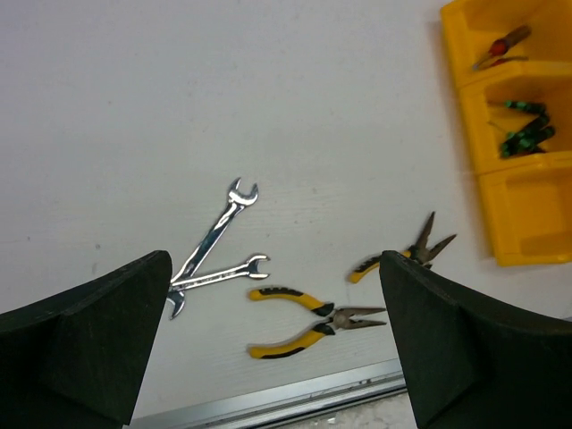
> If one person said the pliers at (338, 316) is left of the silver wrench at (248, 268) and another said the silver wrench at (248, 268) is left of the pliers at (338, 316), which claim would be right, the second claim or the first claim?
the second claim
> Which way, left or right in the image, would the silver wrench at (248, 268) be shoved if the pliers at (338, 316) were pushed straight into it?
left
